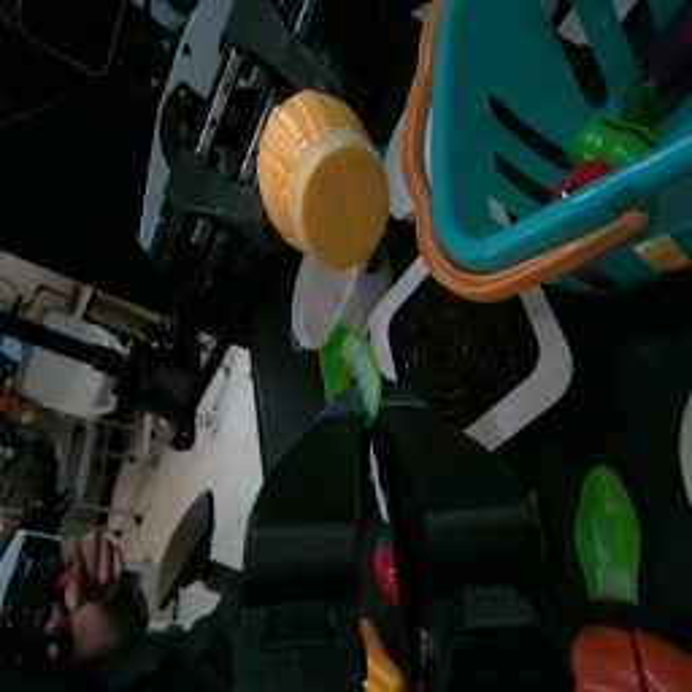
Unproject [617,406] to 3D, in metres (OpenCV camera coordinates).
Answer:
(0.165, 0.029, 0.258)

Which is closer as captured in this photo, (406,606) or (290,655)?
(290,655)

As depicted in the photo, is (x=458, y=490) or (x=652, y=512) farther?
(x=652, y=512)

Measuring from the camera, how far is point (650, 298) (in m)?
0.260

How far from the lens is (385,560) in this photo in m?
0.327

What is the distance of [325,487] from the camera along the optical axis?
8.2 cm

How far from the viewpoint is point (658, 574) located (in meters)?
0.221

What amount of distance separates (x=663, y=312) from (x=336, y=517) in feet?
0.868

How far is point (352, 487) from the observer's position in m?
0.082

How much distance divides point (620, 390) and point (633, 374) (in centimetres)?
1.0

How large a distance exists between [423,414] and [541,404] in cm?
19.1

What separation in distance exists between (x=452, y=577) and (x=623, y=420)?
0.235 metres

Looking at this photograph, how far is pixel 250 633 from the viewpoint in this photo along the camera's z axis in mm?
69

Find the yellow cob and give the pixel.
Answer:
[331, 177]

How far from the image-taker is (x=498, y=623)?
2.68 inches

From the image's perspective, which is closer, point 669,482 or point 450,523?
point 450,523

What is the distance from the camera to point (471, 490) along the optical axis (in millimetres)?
78

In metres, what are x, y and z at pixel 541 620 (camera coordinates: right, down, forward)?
(0.032, 0.034, 0.069)
